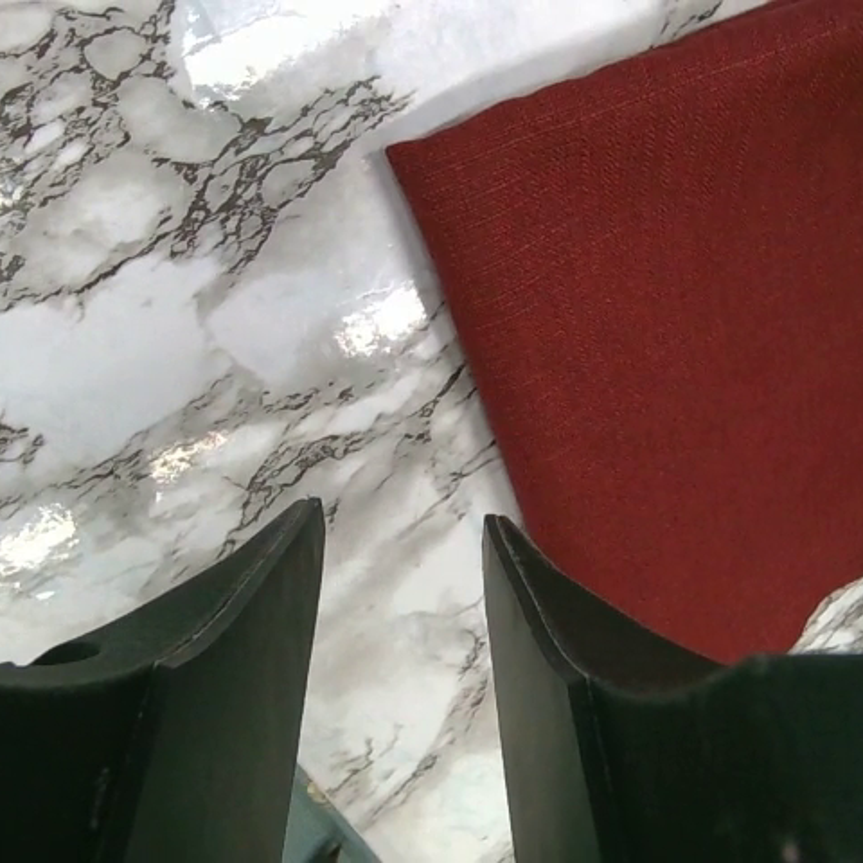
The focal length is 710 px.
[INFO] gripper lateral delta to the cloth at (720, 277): Right: 10.3cm
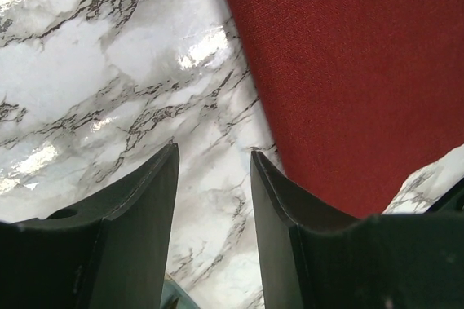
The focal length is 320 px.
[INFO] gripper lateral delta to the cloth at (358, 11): Right: 9.8cm
